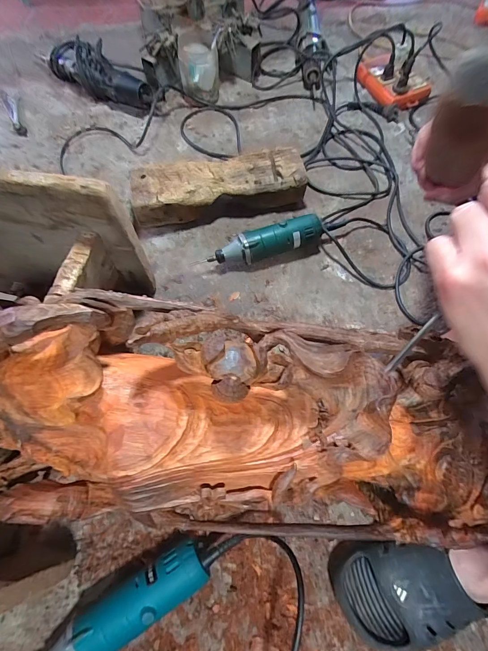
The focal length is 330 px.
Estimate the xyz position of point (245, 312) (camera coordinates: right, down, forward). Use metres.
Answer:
(0.003, -0.021, 0.553)

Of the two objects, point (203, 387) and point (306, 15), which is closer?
point (203, 387)

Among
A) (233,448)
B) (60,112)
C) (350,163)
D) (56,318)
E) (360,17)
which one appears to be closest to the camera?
(56,318)

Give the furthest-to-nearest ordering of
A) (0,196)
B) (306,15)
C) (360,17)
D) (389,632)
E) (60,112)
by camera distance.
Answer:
(360,17)
(306,15)
(60,112)
(0,196)
(389,632)

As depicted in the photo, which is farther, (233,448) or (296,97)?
(296,97)

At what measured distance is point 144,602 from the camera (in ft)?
1.13

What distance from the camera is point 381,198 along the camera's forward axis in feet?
2.21

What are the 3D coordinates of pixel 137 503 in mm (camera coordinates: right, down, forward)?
(-69, 115, 213)

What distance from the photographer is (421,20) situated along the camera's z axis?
103.6cm

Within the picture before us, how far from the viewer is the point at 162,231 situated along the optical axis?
0.65 metres

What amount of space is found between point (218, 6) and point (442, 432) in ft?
3.54

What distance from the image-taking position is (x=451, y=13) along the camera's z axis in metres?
1.03

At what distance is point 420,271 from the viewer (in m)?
0.60

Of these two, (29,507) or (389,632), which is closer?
(29,507)

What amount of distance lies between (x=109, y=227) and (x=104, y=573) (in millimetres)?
431

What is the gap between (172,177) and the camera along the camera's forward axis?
0.60m

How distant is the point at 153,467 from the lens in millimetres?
211

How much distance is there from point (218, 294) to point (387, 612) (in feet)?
1.54

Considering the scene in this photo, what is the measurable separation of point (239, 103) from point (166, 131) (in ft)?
0.70

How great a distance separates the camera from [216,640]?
366mm

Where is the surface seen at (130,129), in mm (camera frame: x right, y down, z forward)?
(-271, -469, 786)

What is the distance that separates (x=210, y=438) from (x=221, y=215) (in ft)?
1.69

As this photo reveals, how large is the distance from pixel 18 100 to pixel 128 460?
1.00 metres
